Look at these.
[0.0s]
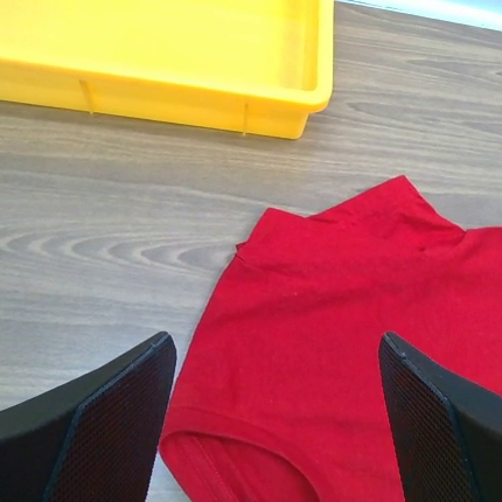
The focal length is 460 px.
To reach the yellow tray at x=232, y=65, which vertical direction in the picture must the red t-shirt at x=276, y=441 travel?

Up

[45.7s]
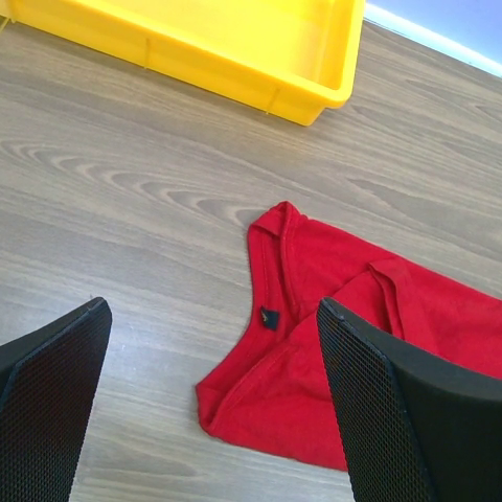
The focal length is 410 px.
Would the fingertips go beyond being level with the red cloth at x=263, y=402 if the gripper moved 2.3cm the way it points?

No

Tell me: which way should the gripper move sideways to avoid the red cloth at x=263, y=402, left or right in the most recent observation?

Left

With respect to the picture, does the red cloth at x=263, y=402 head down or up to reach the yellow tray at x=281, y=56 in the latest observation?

Up

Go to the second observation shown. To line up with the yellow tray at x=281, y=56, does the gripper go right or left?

Right

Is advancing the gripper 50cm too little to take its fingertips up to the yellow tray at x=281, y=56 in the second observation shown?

No

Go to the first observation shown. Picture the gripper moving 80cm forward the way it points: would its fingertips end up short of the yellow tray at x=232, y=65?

No

